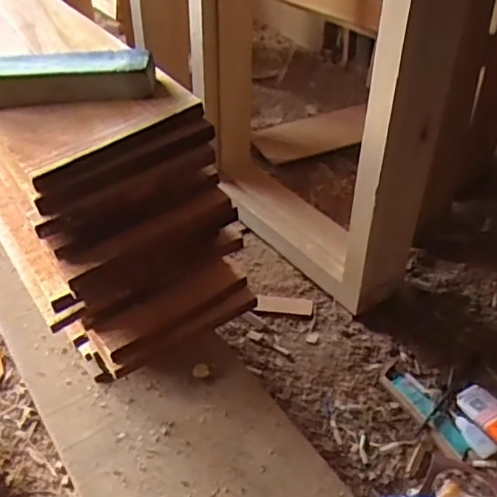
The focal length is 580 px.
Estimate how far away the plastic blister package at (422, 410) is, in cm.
84.5
